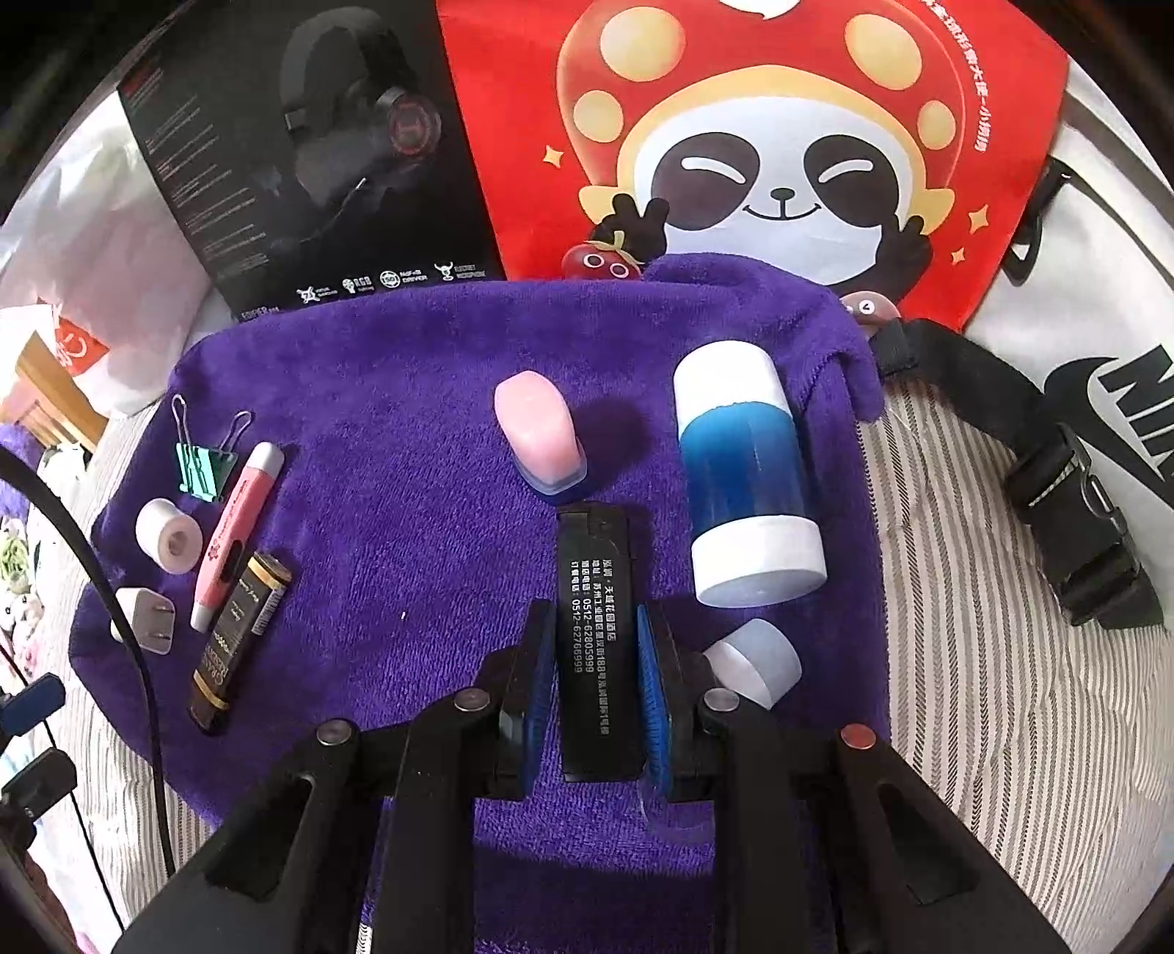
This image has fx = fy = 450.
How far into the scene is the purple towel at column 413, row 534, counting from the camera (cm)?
roughly 14.6 cm
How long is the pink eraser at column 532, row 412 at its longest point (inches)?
roughly 1.5 in
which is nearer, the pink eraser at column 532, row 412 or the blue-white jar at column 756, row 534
the blue-white jar
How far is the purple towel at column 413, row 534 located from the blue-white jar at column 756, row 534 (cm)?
roughly 11.0 cm
